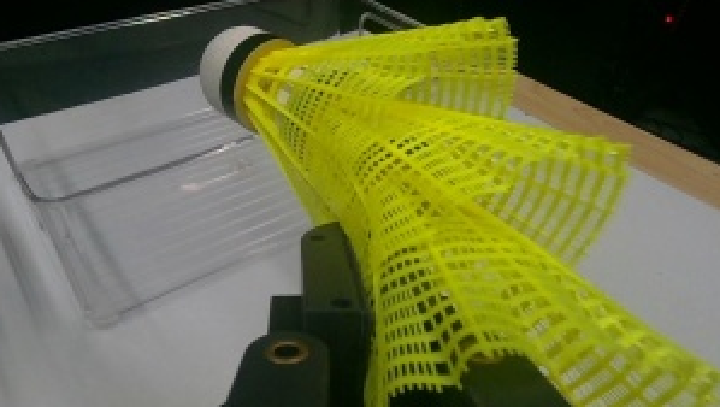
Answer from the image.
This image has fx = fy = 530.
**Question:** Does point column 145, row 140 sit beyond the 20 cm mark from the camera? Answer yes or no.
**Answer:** yes

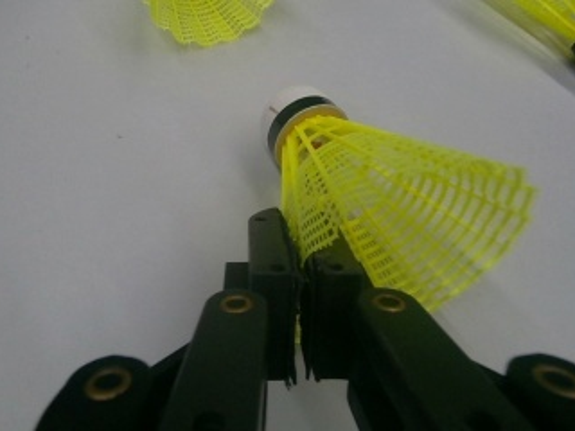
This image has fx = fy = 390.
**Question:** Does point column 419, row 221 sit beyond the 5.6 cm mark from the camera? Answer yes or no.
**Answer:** yes

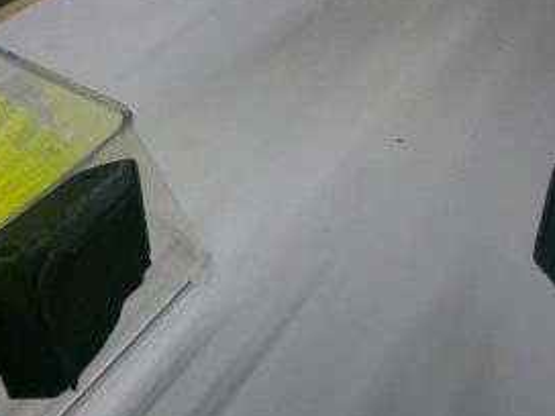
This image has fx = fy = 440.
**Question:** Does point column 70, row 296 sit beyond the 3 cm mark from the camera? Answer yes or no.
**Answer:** yes

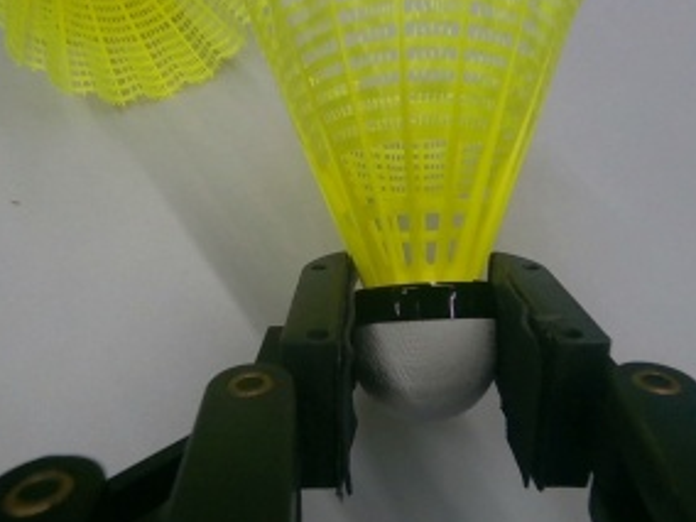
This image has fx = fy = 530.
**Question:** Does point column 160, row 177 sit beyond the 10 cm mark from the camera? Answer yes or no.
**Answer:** yes

